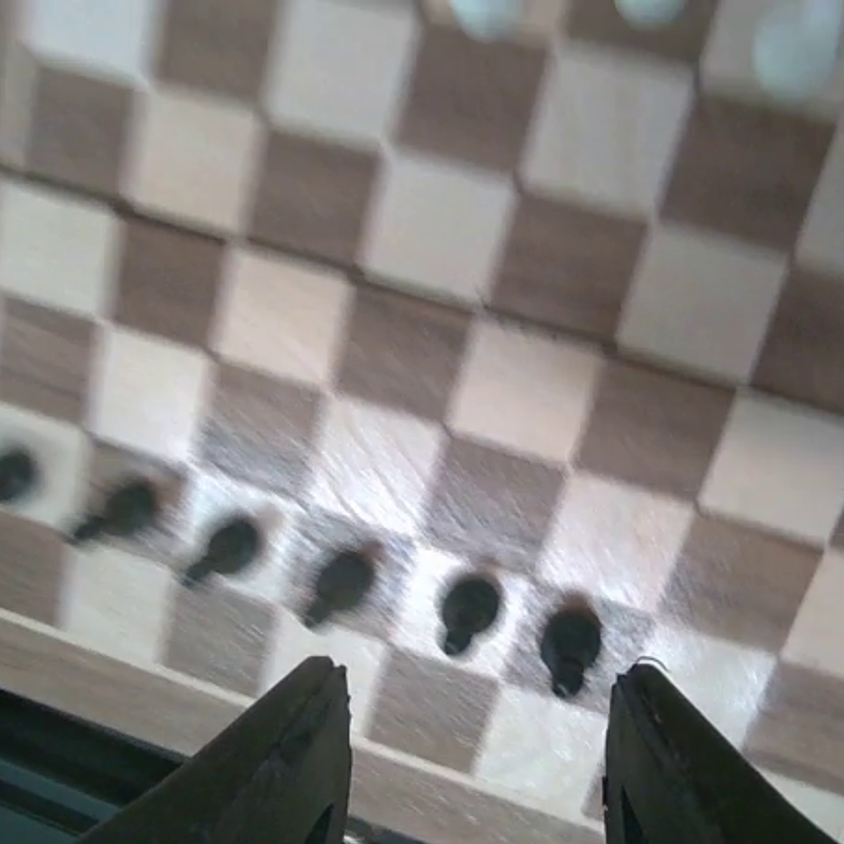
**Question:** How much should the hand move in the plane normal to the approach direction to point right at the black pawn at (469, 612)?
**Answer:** 0.2 inches to the left, 1.5 inches down

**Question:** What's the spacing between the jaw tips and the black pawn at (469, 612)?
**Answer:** around 3.0 inches

